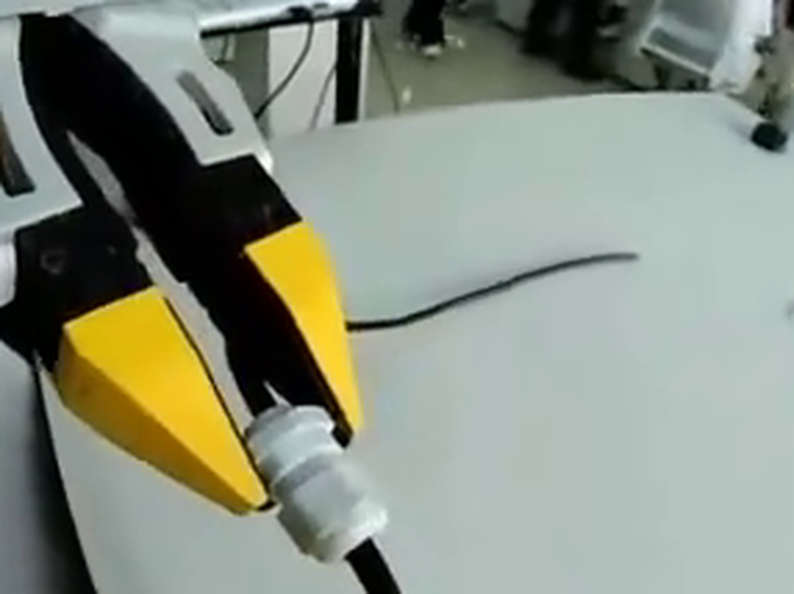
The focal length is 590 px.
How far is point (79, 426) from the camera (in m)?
0.307
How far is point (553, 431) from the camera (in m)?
0.337
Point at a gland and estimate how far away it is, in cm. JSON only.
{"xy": [315, 484], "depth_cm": 11.0}
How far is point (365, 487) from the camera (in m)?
0.112
